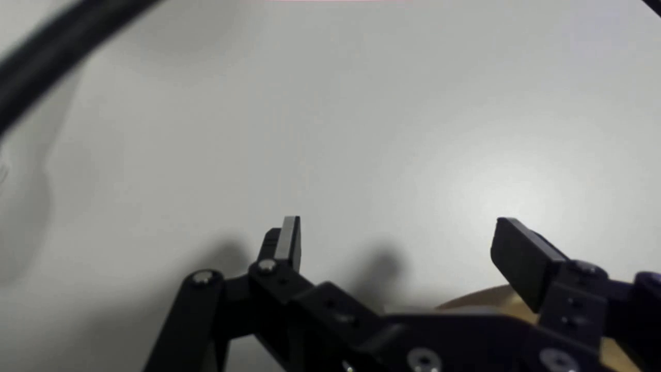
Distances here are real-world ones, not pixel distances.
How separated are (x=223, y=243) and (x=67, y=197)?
0.082m

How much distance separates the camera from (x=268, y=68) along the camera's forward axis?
22.3 cm

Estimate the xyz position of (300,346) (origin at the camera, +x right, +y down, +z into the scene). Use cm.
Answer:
(-0.8, 4.0, 9.6)

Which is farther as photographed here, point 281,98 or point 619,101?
point 619,101

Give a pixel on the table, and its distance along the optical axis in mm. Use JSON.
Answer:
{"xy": [335, 128], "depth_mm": 222}

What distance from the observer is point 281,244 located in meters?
0.135

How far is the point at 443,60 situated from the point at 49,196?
236 mm

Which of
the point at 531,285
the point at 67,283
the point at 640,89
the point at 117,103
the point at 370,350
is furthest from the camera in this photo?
the point at 640,89

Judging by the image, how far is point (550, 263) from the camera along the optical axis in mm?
121

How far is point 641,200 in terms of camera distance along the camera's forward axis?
241 mm

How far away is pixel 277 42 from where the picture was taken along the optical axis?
227 mm

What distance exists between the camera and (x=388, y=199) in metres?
0.218

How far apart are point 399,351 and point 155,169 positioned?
6.82 inches

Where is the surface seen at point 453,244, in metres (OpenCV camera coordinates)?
(0.070, 0.033, 0.218)

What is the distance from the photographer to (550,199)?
0.762ft

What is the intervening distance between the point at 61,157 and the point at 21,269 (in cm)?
5.8

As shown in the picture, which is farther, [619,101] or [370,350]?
[619,101]

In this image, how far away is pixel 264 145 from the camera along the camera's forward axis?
0.701 ft
